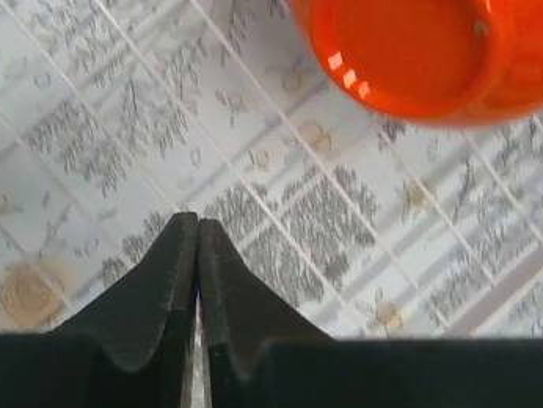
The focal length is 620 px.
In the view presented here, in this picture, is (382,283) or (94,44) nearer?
(94,44)

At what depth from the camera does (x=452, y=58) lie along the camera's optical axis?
0.517ft

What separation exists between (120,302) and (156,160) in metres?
0.178

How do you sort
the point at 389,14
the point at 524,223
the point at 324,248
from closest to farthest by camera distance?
1. the point at 389,14
2. the point at 324,248
3. the point at 524,223

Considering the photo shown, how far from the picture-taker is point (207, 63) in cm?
26.0

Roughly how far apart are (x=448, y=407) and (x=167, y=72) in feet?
0.781

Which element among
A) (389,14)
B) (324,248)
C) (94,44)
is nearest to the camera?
(389,14)

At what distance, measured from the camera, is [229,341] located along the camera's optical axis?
7.6cm

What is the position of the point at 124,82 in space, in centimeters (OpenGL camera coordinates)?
(-6.2, 5.1, -25.3)

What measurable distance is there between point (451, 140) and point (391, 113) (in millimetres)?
135

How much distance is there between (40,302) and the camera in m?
0.263

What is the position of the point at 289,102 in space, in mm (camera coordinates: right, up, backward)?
(8, 45, -273)

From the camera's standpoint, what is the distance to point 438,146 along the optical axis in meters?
0.297

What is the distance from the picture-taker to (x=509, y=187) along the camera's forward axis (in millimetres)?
311

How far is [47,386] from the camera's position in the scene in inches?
1.27

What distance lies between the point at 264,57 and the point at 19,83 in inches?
4.11

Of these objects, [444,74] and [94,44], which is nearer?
[444,74]

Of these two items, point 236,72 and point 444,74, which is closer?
point 444,74

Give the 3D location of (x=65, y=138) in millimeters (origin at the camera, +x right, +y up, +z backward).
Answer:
(-87, 27, -251)

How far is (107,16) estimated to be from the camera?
0.803 feet

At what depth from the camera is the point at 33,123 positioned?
0.808 ft

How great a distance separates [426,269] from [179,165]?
0.130m

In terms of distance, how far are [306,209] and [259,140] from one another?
0.129 feet
